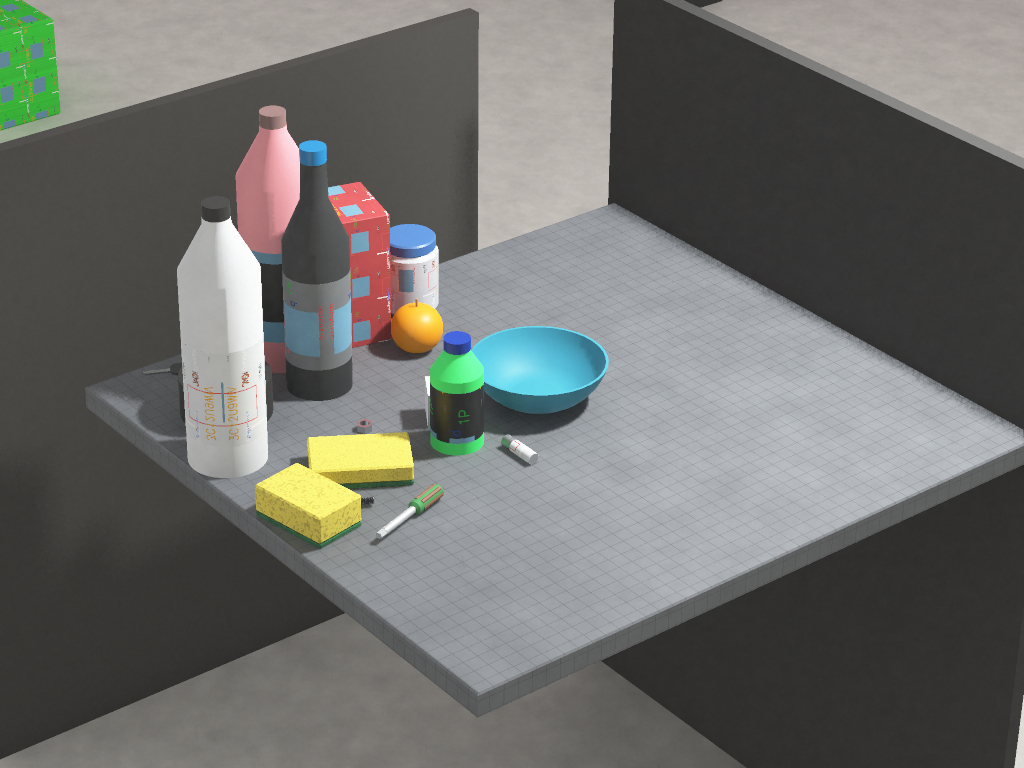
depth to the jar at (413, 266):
326 cm
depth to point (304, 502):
287 cm
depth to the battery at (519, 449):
302 cm
